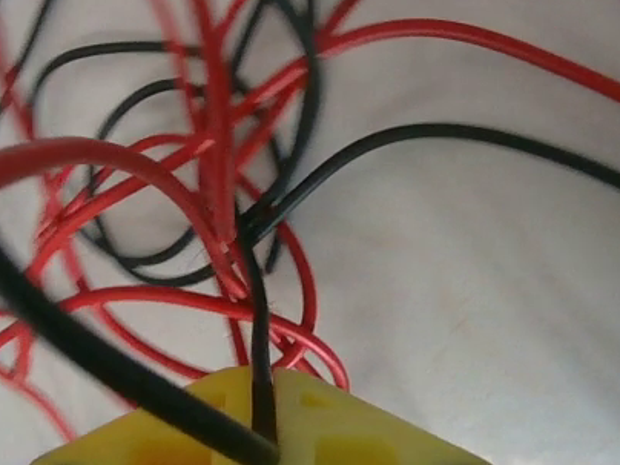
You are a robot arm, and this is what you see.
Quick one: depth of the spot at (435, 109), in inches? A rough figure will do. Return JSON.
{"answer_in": 5}
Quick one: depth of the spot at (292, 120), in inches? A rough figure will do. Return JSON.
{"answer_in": 6}
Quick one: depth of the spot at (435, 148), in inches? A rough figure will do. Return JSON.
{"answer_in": 5}
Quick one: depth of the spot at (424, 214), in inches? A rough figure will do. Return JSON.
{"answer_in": 5}
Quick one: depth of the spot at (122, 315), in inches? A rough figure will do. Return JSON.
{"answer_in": 7}
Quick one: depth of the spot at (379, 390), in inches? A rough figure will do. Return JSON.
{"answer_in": 6}
